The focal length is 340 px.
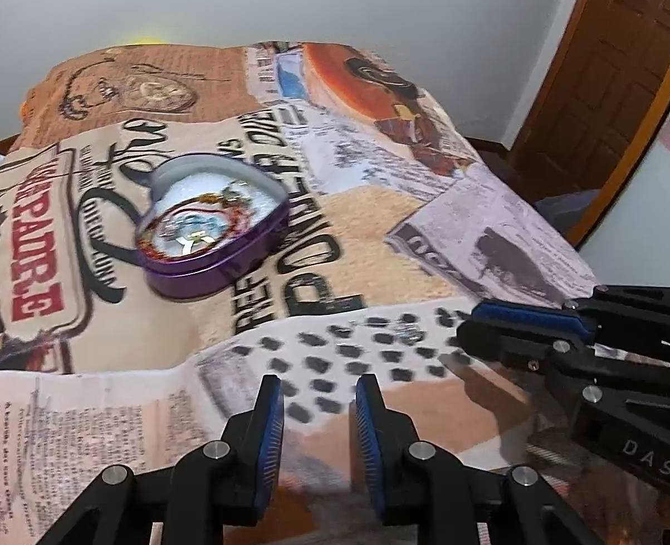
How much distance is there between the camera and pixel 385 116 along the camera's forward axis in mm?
560

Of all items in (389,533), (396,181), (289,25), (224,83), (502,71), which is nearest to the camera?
(389,533)

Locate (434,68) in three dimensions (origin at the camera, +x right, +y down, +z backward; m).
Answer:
(0.509, -1.047, -1.471)

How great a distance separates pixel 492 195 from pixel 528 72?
78.64 inches

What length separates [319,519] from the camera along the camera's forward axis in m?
0.097

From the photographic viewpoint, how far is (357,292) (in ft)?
0.598

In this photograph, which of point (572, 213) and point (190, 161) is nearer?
point (190, 161)

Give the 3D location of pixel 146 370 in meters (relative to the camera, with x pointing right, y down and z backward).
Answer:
(-0.099, 0.050, -0.154)

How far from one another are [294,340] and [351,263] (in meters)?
0.061

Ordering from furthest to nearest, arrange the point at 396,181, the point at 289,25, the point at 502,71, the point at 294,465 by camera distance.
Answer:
the point at 502,71, the point at 289,25, the point at 396,181, the point at 294,465

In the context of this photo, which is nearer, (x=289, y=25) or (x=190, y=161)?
(x=190, y=161)

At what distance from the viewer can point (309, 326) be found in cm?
16.2

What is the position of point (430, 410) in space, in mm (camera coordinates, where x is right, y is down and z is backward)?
(43, 61, -140)

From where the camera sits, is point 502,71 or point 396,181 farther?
point 502,71

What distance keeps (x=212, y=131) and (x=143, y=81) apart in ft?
0.855

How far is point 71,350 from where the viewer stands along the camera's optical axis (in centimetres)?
14.7

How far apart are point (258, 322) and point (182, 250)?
68 mm

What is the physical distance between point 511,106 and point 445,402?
2.292 metres

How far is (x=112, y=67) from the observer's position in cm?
40.1

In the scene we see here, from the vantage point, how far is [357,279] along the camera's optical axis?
0.617 ft

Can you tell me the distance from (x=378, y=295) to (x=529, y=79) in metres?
2.263

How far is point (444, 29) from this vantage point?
1295mm

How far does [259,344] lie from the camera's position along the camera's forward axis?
151 mm
